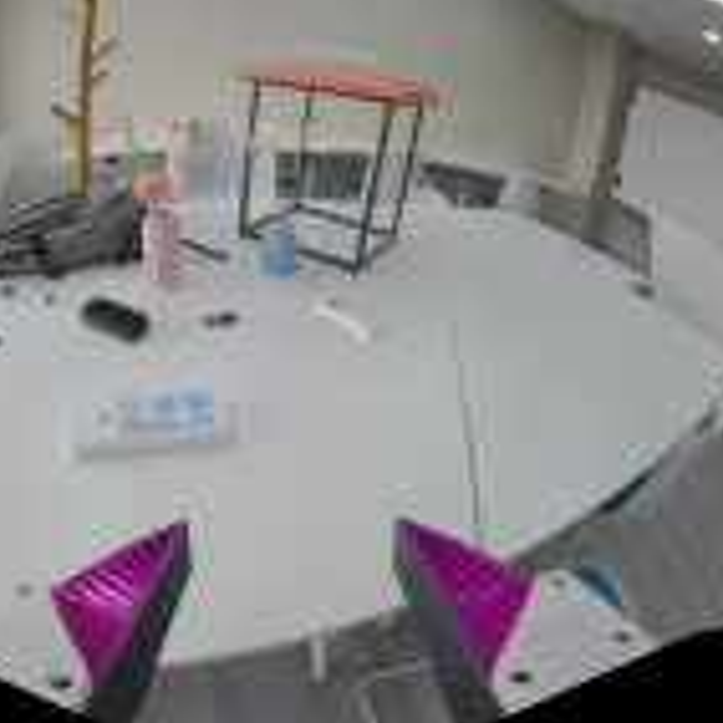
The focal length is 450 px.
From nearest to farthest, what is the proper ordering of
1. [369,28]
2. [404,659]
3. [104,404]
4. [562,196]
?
1. [104,404]
2. [404,659]
3. [369,28]
4. [562,196]

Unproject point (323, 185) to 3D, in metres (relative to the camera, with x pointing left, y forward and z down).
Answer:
(0.254, 3.118, -1.300)

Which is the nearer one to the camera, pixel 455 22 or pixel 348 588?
pixel 348 588

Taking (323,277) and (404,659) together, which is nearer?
(323,277)

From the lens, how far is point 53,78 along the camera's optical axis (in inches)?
71.12

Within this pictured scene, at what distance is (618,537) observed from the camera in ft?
5.249

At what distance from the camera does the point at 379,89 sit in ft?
2.522

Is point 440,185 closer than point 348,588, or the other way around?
point 348,588

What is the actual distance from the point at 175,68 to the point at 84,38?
1559mm

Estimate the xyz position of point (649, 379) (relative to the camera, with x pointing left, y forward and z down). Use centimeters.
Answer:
(-73.7, 95.0, 4.4)

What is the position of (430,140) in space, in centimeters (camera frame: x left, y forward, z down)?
(-60.5, 325.5, -176.8)

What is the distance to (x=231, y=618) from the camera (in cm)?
36.5

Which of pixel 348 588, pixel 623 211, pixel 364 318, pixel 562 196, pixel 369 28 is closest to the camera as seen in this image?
pixel 348 588

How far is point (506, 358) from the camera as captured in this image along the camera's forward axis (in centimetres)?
87.0

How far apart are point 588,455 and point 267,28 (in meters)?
2.964

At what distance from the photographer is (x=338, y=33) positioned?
96.41 inches

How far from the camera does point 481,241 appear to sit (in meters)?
1.493

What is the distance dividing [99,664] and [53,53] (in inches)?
121.96

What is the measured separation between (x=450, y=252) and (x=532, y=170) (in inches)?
115.99

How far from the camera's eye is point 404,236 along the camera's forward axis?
1370 millimetres

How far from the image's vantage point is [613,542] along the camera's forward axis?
158.0 centimetres

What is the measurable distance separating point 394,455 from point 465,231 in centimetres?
119.2

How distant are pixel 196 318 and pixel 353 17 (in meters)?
2.842
